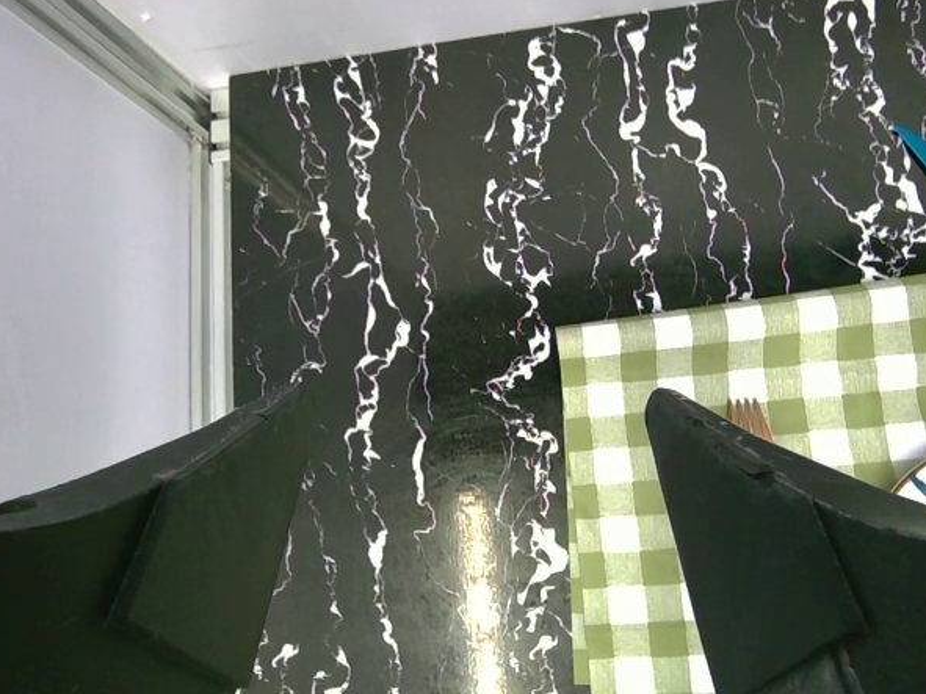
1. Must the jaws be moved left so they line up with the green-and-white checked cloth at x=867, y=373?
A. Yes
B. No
B.
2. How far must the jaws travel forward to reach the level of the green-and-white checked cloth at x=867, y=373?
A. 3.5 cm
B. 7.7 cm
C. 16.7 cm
C.
